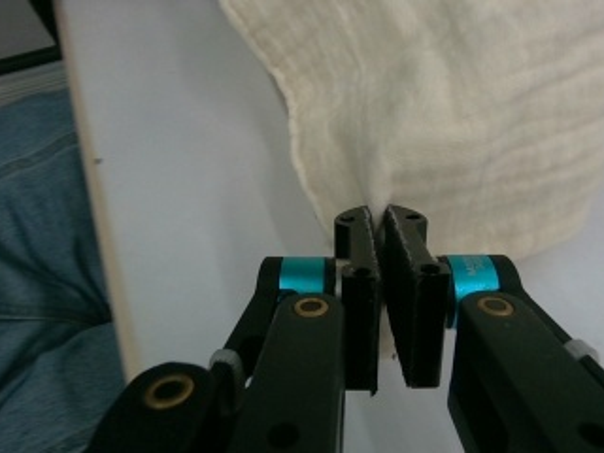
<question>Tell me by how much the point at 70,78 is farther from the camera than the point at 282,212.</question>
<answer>About 62 millimeters.</answer>
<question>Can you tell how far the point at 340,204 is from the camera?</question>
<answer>Estimated at 134 millimeters.</answer>
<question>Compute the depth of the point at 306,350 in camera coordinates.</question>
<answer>About 59 millimeters from the camera.</answer>
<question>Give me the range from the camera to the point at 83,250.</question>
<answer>Its depth is about 303 millimeters.</answer>
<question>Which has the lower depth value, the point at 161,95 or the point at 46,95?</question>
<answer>The closer one is the point at 161,95.</answer>
